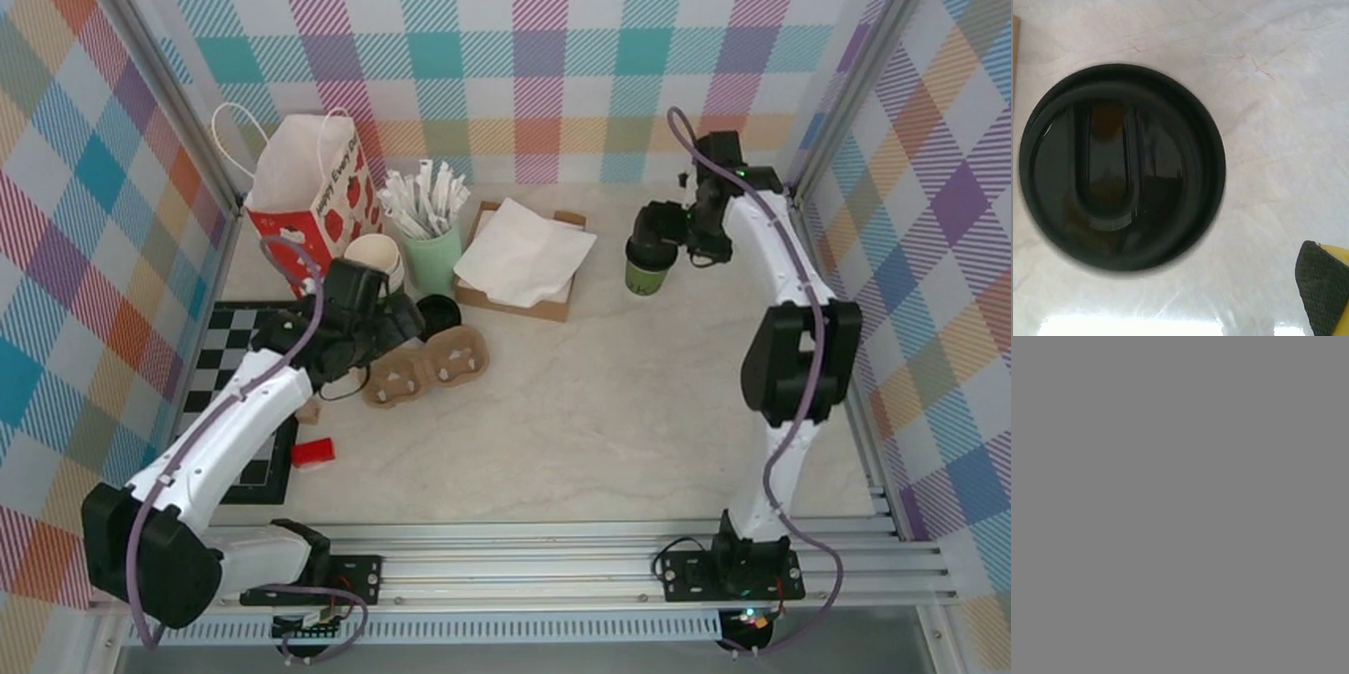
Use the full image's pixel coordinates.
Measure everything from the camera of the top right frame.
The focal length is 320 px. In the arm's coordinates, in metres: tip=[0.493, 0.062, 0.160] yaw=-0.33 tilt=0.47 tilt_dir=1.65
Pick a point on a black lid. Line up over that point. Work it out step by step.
Black lid: pixel (1122, 166)
Where the gripper would land: (1156, 238)
Offset right in the image ≈ -0.011 m
Offset up in the image ≈ 0.027 m
Image right, in the arm's axes = (cos(yaw), sin(yaw)) = (cos(-0.33), sin(-0.33)) = (0.946, -0.324)
Image up, in the arm's axes = (-sin(yaw), cos(yaw)) = (0.324, 0.946)
Move = offset right × image right + offset up × image up = -0.011 × (0.946, -0.324) + 0.027 × (0.324, 0.946) = (-0.002, 0.029) m
Target = tip + move = (0.493, 0.062) + (-0.002, 0.029) = (0.491, 0.091) m
Length of the move = √((-0.002)² + 0.029²) = 0.029 m
Lined up before the move (within 0.02 m)? 0.029 ≥ 0.02, so no
